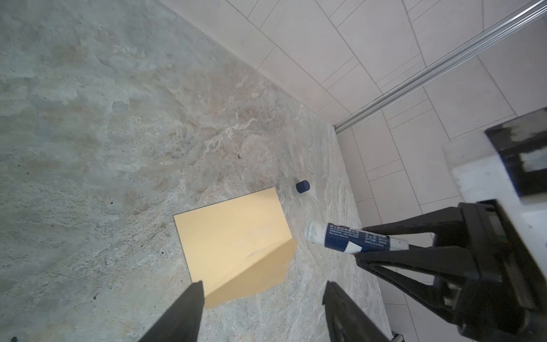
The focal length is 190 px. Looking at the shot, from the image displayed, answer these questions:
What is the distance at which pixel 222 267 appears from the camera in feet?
0.940

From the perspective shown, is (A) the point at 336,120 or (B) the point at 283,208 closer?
(B) the point at 283,208

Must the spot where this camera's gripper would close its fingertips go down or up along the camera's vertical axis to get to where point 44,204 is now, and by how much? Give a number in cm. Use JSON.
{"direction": "up", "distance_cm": 3.1}

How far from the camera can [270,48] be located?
1.709ft

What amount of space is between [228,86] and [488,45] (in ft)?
2.455

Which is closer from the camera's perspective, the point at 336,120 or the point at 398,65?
the point at 398,65

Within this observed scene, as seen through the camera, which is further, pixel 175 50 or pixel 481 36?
pixel 481 36

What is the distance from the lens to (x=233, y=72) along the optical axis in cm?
46.5

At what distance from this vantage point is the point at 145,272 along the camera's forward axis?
0.223 metres

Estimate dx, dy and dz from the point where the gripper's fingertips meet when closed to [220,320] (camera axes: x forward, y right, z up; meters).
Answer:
(0.167, -0.059, -0.125)

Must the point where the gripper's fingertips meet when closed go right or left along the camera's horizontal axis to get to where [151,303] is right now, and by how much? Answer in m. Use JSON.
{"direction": "left", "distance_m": 0.127}

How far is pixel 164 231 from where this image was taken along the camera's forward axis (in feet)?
0.822

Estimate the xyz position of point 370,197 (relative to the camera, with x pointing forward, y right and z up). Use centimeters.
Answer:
(72.9, 40.5, -5.5)

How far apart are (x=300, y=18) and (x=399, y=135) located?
0.504 m

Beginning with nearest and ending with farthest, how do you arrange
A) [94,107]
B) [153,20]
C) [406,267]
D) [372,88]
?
[406,267] → [94,107] → [153,20] → [372,88]

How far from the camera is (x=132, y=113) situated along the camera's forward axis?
272mm

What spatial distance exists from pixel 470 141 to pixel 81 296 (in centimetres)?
33.2

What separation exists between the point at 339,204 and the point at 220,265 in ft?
1.468

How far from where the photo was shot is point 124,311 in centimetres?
20.0

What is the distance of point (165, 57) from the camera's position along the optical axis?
34.2cm

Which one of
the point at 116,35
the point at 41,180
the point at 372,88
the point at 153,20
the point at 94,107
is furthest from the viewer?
the point at 372,88

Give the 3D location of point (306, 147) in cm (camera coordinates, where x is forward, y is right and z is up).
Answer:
(58.9, 13.2, 9.8)

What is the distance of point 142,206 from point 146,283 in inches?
3.37

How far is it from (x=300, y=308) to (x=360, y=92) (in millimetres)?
686

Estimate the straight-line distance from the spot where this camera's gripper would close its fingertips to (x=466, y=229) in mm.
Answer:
168

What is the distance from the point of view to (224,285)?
28.0cm

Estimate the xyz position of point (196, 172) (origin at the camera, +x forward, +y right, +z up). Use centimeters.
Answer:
(31.0, -10.9, 1.4)
